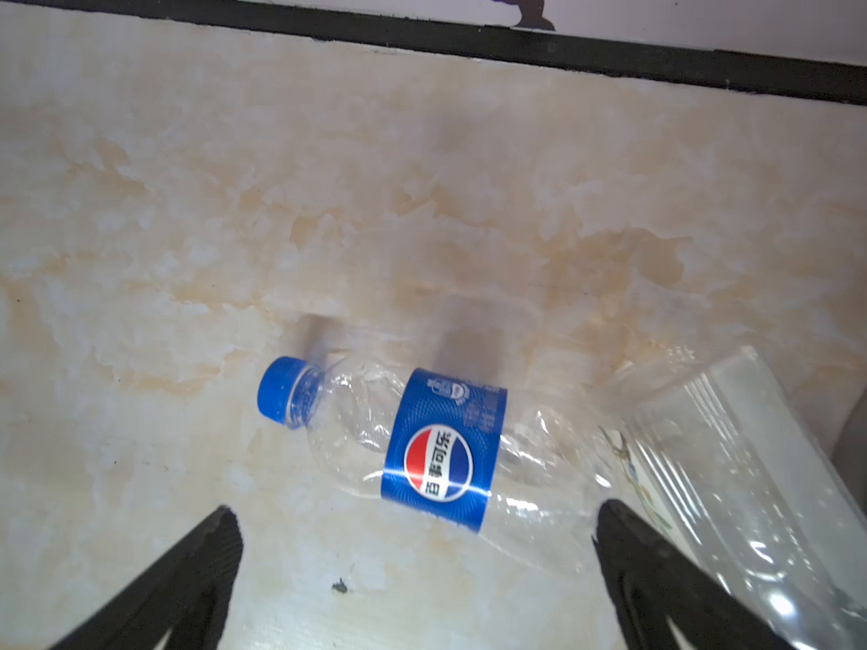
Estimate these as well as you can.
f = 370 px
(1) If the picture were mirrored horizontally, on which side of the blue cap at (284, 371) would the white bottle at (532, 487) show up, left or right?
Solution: left
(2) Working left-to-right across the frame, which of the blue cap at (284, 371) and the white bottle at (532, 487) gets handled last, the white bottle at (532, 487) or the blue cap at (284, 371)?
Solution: the white bottle
